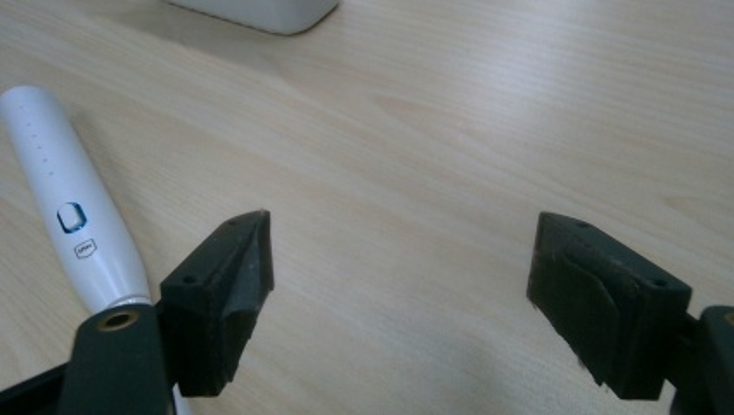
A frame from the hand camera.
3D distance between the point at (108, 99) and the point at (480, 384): 9.8 inches.
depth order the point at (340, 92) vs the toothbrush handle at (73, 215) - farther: The point at (340, 92).
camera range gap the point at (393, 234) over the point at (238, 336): 3.5 inches.
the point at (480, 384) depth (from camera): 5.1 inches.
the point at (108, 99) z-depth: 8.8 inches.
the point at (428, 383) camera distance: 5.2 inches.
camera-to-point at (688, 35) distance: 9.5 inches.
